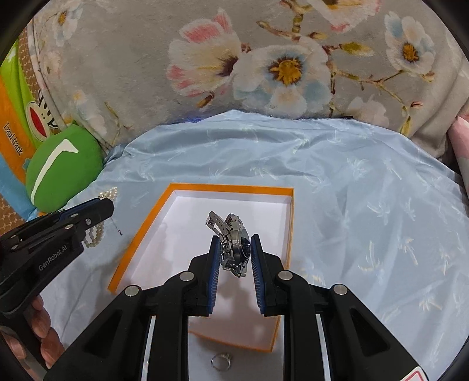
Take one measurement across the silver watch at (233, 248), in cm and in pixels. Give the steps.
True size ≈ 4.3 cm
Opposite edges: (223, 220), (244, 276)
Size in the image = sqrt((244 - 223)^2 + (276 - 220)^2) = 60 px
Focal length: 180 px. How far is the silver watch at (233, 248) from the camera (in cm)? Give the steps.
Distance from the camera = focal length * true size / size in the image = 180 * 4.3 / 60 = 12.9 cm
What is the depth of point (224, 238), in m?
0.122
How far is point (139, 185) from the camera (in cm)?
37.4
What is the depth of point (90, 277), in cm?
21.0
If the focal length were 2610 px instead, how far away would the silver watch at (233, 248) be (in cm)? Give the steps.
Distance from the camera = focal length * true size / size in the image = 2610 * 4.3 / 60 = 187.1 cm
